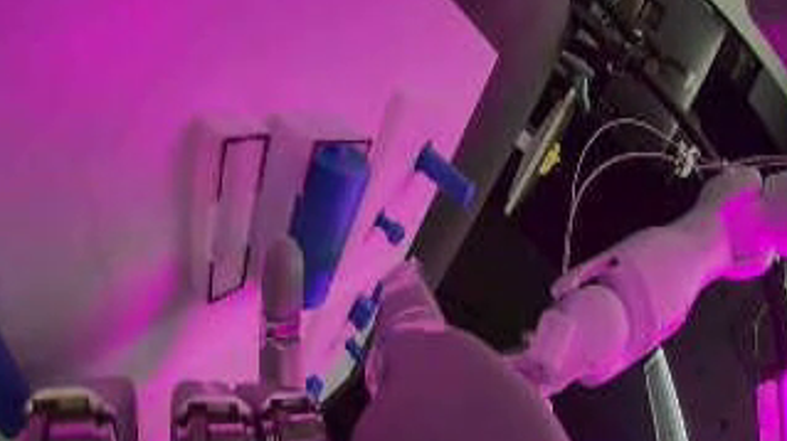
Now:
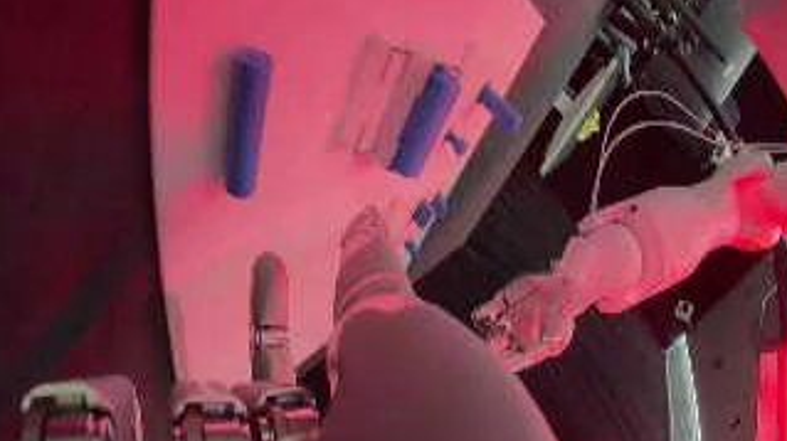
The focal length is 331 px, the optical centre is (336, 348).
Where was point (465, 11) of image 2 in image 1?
[378, 51]
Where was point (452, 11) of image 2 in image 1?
[355, 54]
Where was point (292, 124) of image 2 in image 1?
[91, 298]
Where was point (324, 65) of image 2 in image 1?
[116, 200]
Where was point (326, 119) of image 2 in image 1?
[154, 269]
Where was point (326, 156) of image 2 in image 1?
[176, 310]
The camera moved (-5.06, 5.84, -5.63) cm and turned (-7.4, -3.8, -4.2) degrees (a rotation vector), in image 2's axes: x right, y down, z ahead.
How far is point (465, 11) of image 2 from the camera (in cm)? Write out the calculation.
Same point in image 1: (378, 51)
Lens distortion: too large to triangulate
Depth ≈ 17.0 cm
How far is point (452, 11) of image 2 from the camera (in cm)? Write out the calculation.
Same point in image 1: (355, 54)
Lens distortion: too large to triangulate
Depth ≈ 16.3 cm
